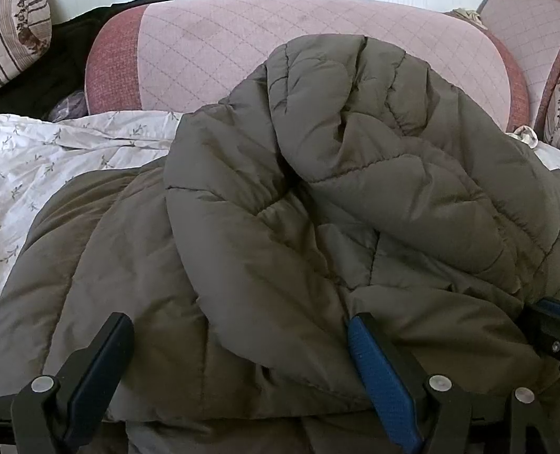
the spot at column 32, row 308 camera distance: 0.115 m
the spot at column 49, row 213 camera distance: 0.167 m
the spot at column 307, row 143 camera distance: 0.138 m
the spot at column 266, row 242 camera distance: 0.127 m
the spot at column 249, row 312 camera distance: 0.106 m
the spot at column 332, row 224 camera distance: 0.148 m
